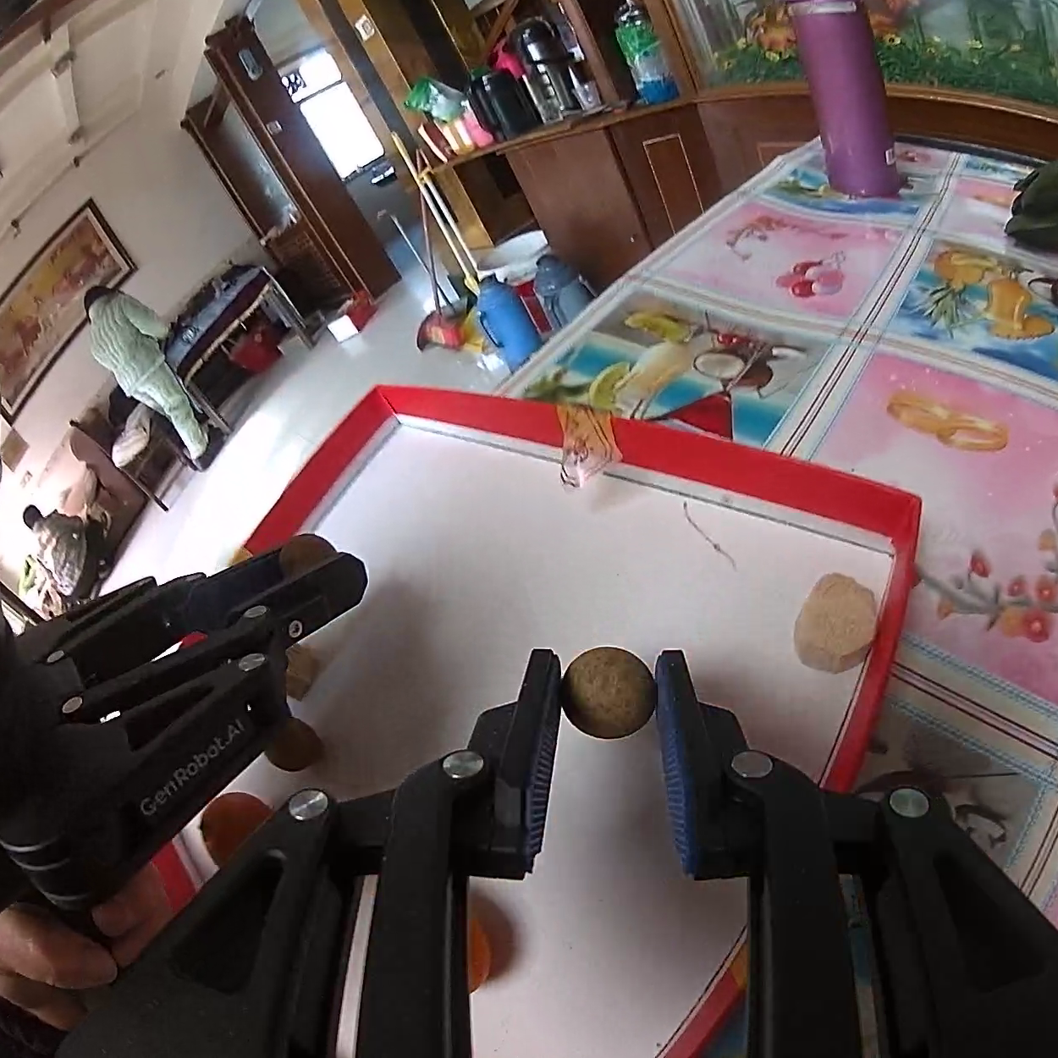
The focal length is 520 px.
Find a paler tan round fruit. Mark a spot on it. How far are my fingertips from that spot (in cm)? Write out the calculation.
Where the fingertips would meet: at (611, 673), depth ≈ 12.9 cm
Paler tan round fruit: at (610, 690), depth ≈ 11.3 cm
Forward = object depth - fingertip depth = 11.3 - 12.9 = -1.6 cm
Right of the fingertips ≈ 0.0 cm
Down from the fingertips ≈ -0.1 cm
Distance = √(forward² + right² + down²) = √((-1.6)² + 0.0² + (-0.1)²) = 1.6 cm
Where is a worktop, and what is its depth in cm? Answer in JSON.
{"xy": [992, 432], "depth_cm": 16.6}
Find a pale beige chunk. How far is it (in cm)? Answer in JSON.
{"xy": [834, 621], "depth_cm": 13.5}
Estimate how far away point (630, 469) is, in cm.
19.9
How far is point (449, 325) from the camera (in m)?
2.04
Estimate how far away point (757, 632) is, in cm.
15.2
